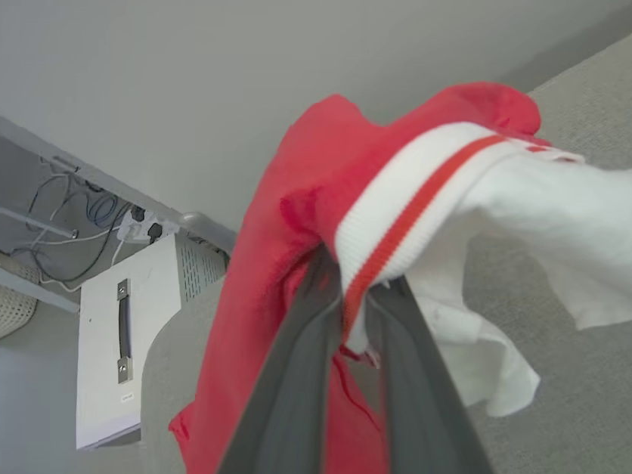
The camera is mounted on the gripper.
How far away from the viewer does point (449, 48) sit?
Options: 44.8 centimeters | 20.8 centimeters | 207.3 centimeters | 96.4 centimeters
44.8 centimeters
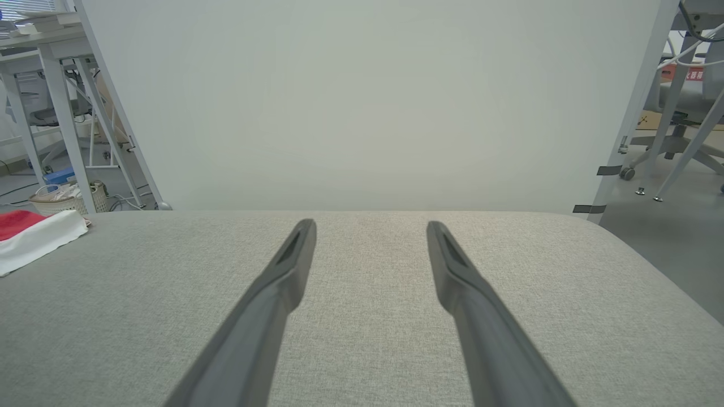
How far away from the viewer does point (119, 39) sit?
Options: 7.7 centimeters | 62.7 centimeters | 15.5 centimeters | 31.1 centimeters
62.7 centimeters
